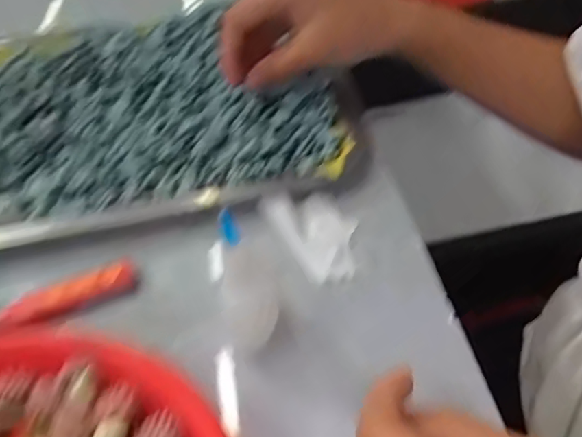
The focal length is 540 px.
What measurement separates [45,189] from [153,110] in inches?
3.87

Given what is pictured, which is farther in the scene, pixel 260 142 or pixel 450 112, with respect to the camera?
pixel 450 112

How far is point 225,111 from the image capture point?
399mm

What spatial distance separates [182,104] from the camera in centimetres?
41.2

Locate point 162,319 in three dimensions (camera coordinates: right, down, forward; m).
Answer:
(-0.069, 0.054, 0.295)

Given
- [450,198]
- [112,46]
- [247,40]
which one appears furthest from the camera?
[450,198]

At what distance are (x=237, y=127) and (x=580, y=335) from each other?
0.933 feet

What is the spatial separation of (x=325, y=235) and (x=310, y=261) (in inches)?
0.81

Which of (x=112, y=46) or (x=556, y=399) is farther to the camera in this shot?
(x=112, y=46)

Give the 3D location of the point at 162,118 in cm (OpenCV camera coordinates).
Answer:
(-9.4, -7.3, 40.4)

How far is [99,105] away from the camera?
0.41 metres

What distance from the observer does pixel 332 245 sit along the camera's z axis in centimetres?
31.2

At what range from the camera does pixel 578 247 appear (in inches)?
19.26

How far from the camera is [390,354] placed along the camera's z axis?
266 millimetres

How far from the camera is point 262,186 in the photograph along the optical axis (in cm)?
33.4

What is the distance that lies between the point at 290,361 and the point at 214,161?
0.501 ft

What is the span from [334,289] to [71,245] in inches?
6.42

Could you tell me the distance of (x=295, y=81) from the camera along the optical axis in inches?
15.45

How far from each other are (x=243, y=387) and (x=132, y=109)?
0.24m

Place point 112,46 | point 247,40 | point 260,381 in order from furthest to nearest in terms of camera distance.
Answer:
point 112,46 → point 247,40 → point 260,381

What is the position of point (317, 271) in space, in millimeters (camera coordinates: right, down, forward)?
(15, 30, 303)

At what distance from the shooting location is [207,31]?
1.523 feet

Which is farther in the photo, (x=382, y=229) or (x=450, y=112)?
(x=450, y=112)
